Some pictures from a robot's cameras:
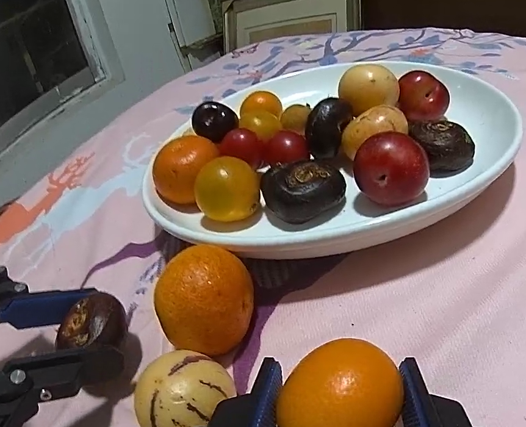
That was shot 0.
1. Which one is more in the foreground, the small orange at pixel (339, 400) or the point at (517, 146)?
The small orange at pixel (339, 400)
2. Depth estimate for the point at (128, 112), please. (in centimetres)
54.5 centimeters
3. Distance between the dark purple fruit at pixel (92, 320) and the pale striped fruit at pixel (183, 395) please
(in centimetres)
6.4 centimeters
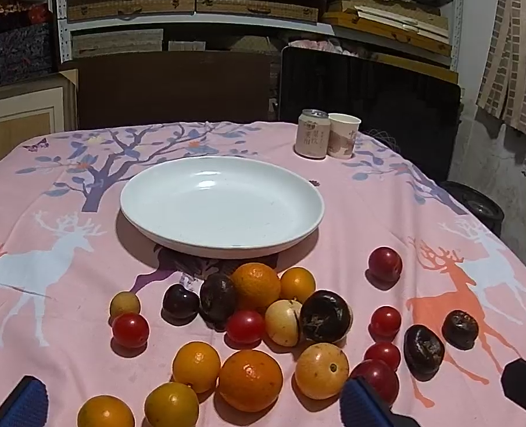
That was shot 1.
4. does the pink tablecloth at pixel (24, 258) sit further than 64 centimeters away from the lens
No
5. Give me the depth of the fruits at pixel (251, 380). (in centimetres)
21.9 centimeters
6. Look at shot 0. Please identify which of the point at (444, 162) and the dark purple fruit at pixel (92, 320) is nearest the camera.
The dark purple fruit at pixel (92, 320)
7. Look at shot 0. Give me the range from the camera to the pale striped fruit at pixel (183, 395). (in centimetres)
11.7 centimeters
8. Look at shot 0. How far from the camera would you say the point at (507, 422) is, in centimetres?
9.2 centimeters
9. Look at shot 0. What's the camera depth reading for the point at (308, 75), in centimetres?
34.9 centimeters
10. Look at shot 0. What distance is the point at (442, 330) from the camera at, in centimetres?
13.2 centimeters
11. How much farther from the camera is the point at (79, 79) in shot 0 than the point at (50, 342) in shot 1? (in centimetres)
106.2 centimeters
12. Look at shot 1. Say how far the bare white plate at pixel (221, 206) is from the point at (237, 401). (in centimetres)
30.4 centimeters
